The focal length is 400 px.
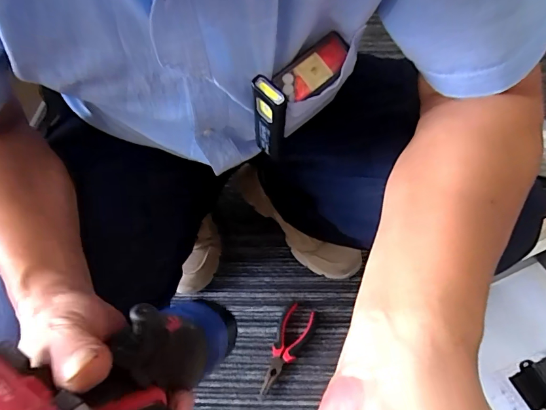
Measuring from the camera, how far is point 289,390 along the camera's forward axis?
0.61 metres

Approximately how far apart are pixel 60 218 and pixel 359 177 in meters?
0.27

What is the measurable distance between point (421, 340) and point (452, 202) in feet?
0.28

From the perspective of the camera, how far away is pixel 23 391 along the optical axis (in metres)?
0.17

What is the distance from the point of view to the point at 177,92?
322 mm

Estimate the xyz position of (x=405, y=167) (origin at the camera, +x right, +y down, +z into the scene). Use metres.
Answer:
(0.090, -0.025, 0.273)

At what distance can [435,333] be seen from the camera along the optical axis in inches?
6.16

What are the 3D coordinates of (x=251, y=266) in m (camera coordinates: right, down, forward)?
(-0.040, 0.111, 0.727)

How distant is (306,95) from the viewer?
11.13 inches

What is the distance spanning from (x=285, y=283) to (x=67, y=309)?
1.660 ft

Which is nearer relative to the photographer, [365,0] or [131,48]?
[365,0]

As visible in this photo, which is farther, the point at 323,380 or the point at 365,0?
the point at 323,380

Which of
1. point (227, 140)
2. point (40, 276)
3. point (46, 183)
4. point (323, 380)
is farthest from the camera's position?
point (323, 380)

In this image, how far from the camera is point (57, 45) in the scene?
263 millimetres

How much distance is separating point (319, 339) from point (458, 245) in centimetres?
50.4

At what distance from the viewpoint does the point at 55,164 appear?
37.3 cm

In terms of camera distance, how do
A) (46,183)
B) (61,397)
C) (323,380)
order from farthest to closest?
(323,380)
(46,183)
(61,397)

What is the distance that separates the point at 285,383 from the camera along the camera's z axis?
614 millimetres

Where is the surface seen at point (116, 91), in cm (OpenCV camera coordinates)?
(-12.3, -8.9, 31.6)

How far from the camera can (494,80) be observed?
256 millimetres

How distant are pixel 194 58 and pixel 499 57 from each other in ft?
0.61

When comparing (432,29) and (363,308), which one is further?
(432,29)

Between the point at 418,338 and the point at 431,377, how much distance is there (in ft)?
0.05
